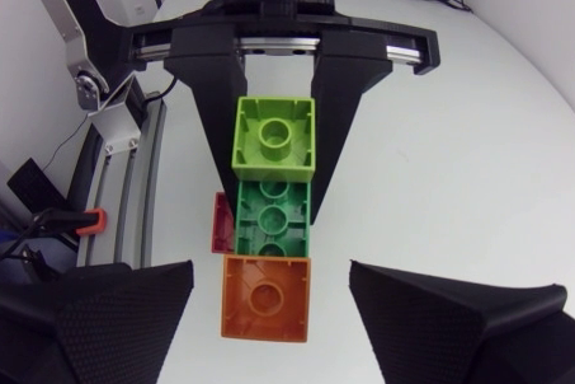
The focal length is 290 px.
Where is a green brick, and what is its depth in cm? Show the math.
Position in the image: (274, 201)
Edge pixels: (236, 219), (309, 219)
Size in pixels = 309 - 236 = 73 px
Real size ≈ 3.0 cm
Distance = focal length * real size / size in pixels = 290 * 3.0 / 73 = 11.9 cm
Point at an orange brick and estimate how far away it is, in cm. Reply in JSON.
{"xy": [265, 284], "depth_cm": 10.6}
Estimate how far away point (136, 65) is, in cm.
13.0
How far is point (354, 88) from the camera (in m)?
0.11
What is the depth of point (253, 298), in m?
0.10
